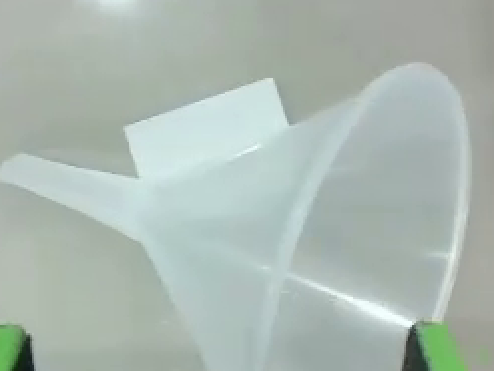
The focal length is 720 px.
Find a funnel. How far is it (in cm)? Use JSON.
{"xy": [293, 342], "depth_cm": 21.3}
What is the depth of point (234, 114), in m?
0.219
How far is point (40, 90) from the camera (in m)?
0.241
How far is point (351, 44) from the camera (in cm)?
20.4
